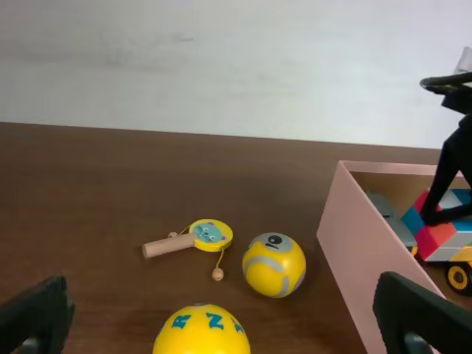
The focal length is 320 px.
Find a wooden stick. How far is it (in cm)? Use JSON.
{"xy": [158, 247], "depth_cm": 32.5}
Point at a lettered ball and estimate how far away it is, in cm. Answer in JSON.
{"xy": [274, 261], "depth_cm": 27.3}
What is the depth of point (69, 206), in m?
0.390
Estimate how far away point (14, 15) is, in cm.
49.8
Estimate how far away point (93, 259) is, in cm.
32.3
